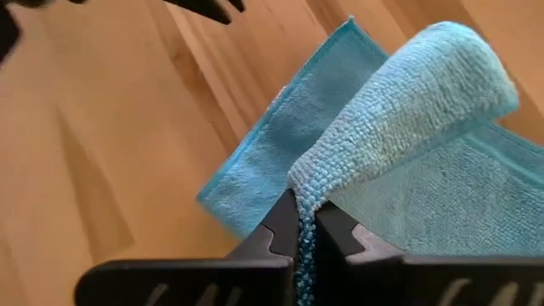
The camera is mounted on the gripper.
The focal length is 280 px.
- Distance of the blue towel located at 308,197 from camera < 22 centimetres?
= yes
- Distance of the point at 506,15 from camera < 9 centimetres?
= no
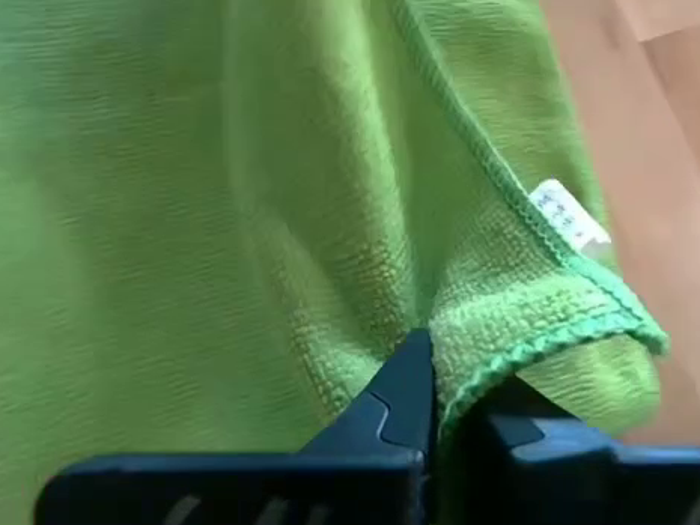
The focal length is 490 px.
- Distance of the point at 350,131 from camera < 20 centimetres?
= yes
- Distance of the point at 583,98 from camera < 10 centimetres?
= no
